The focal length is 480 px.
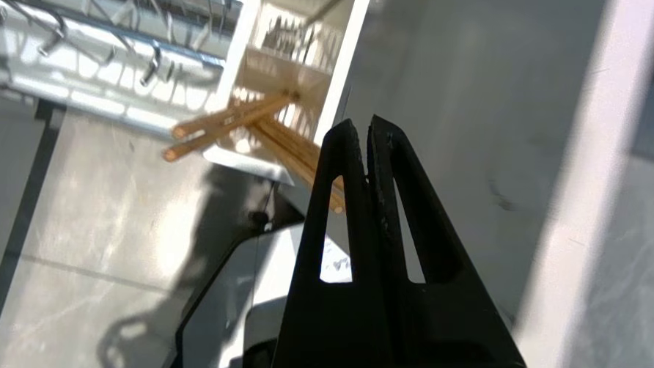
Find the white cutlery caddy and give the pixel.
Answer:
(294, 15)

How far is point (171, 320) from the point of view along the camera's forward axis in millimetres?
950

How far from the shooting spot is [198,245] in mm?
923

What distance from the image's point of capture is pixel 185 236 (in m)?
0.912

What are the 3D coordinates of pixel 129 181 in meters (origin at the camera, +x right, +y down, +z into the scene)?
(-0.362, -0.005, 0.872)

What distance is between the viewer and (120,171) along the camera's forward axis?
2.840ft

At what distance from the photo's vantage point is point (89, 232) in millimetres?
877

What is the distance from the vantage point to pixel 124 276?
2.982ft

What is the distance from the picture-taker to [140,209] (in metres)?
0.885

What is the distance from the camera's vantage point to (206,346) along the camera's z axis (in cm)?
65.9

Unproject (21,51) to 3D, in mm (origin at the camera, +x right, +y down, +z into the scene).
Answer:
(-436, -189, 667)

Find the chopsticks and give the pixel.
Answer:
[232, 122]

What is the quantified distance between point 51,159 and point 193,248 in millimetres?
295
